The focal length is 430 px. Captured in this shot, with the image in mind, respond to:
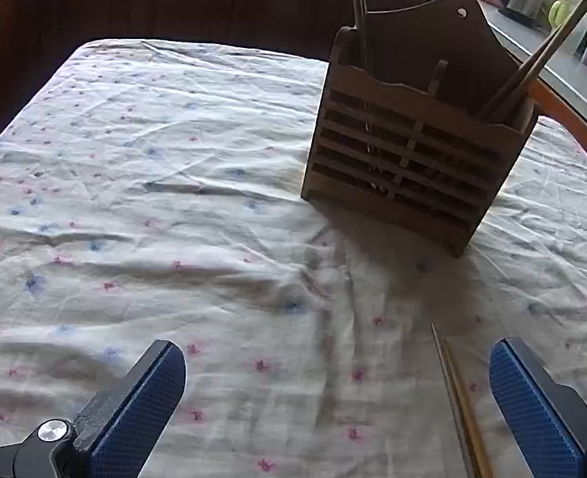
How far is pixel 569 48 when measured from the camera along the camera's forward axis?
3.648 feet

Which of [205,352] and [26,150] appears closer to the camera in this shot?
[205,352]

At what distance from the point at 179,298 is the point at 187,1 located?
50.65 inches

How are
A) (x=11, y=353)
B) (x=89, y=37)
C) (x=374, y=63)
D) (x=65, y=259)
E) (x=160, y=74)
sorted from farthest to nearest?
(x=89, y=37), (x=160, y=74), (x=374, y=63), (x=65, y=259), (x=11, y=353)

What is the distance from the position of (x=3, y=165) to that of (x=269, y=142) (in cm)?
24.9

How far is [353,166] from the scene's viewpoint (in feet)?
1.044

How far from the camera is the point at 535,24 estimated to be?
1.270 meters

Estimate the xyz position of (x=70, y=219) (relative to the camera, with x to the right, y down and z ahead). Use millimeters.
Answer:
(-161, -13, 280)

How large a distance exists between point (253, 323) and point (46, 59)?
5.097 feet

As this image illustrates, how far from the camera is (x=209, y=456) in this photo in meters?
0.188

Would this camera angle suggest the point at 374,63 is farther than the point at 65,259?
Yes

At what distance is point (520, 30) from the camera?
107.1 cm

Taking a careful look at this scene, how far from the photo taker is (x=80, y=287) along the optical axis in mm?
243

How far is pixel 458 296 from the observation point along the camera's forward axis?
297mm

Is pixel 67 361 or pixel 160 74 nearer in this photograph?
pixel 67 361

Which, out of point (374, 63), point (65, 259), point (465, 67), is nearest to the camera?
point (65, 259)

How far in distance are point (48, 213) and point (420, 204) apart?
0.927ft

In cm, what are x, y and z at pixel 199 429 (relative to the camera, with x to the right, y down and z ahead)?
(-4.8, 9.5, 19.7)

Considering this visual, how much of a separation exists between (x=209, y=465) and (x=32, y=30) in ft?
5.087

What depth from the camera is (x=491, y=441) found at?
0.214 metres

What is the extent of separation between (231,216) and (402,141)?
13.5 cm

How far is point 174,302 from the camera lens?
0.250 m

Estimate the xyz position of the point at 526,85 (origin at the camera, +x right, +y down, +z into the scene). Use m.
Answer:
(0.173, -0.115, 0.274)
